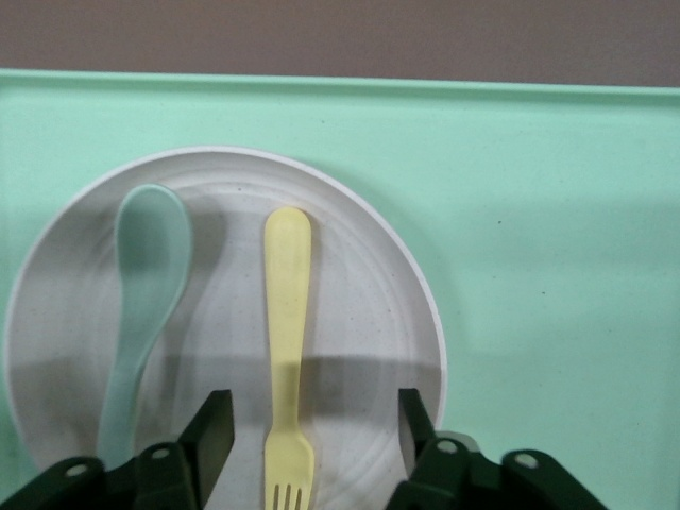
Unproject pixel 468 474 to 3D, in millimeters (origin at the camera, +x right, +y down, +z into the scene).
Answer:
(32, 55, 103)

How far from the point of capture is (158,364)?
0.663ft

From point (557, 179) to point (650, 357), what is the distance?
0.10 metres

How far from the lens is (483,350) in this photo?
0.646ft

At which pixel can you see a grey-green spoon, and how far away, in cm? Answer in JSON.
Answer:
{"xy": [145, 288], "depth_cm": 19.0}

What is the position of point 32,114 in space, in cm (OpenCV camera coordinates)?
(-15.1, -6.9, 19.8)

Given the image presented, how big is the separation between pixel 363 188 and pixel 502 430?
5.34 inches

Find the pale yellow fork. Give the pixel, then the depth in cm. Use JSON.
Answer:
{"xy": [288, 319], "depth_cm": 19.0}

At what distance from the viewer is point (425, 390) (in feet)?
0.61

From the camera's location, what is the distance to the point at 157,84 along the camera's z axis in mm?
192

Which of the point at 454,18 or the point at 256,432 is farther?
the point at 256,432

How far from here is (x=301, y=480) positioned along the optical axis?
20.0 cm

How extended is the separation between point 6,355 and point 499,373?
233 millimetres

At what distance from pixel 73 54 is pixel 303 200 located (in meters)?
0.13

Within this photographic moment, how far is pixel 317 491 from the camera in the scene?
20.4 centimetres

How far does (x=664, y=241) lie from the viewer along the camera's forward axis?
18.7 cm

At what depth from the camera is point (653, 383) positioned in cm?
19.4
